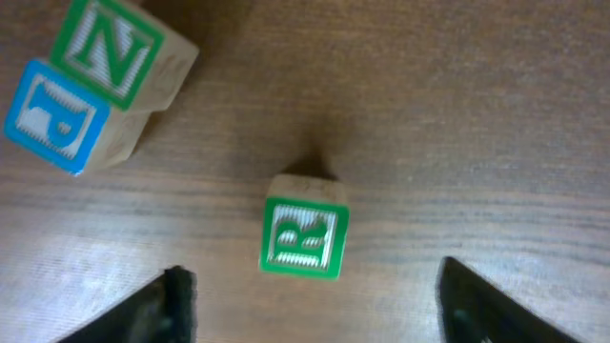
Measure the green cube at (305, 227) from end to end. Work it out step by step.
Real size: about 4.0 cm
Edge pixels: (298, 276), (312, 179)
Size in pixels = sqrt((312 - 298)^2 + (276 - 179)^2) = 98 px
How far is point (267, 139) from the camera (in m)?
0.135
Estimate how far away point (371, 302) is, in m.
0.152
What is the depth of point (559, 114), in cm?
12.8
